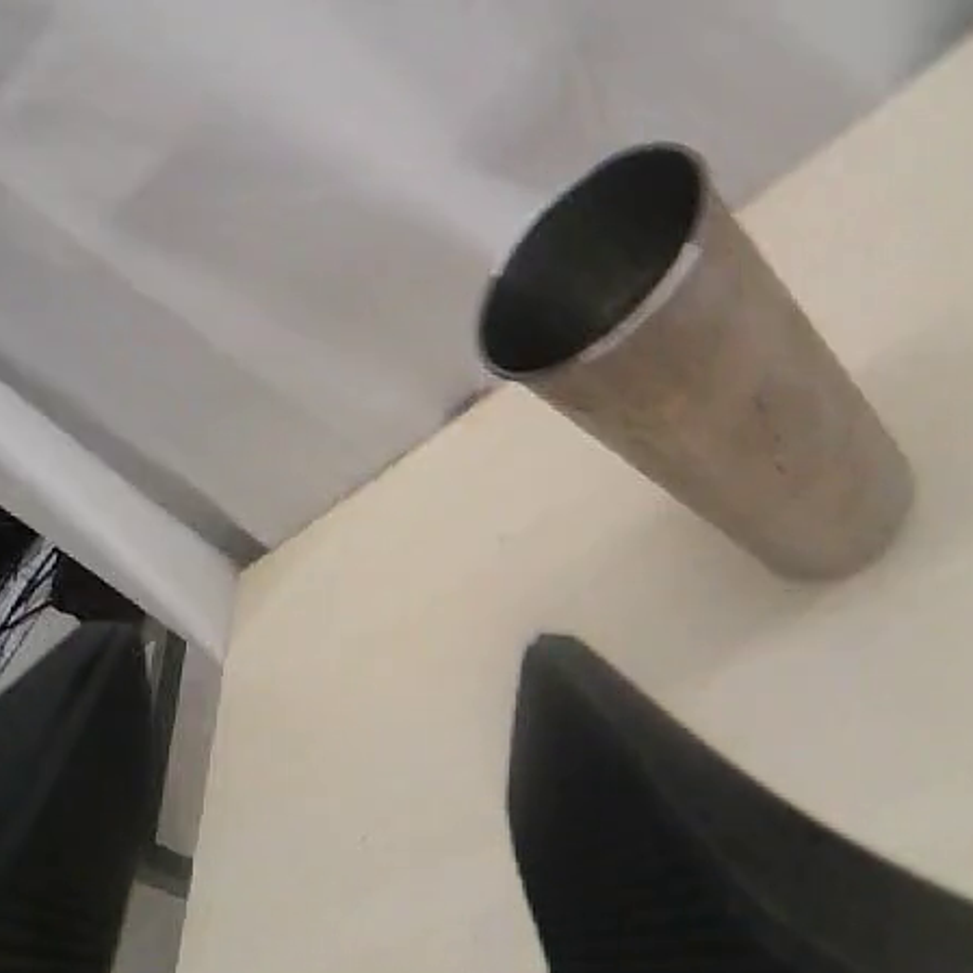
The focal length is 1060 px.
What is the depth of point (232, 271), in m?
0.555
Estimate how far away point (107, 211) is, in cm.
53.3
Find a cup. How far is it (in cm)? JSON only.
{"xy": [698, 356], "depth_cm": 30.1}
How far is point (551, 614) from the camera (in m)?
0.489
